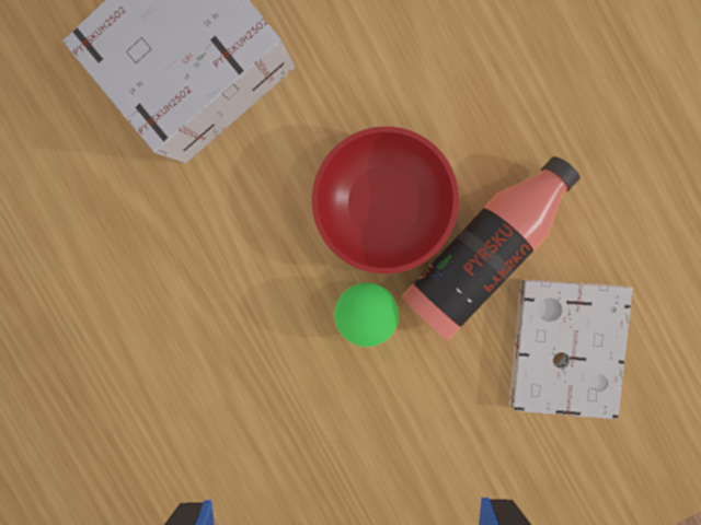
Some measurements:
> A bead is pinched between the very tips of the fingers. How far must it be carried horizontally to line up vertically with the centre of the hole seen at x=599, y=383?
21.8cm
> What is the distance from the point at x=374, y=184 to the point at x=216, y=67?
16.4cm
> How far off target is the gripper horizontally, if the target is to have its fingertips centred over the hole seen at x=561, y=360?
18.0cm
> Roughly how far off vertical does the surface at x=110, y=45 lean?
90 deg
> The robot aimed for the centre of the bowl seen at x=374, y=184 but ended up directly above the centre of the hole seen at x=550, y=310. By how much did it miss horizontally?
17.6cm
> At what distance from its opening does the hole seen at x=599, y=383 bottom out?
0.3cm
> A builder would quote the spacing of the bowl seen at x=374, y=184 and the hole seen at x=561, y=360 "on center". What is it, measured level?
21.3cm
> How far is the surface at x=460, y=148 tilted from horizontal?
0 deg
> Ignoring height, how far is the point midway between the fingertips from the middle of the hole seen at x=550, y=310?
16.2cm
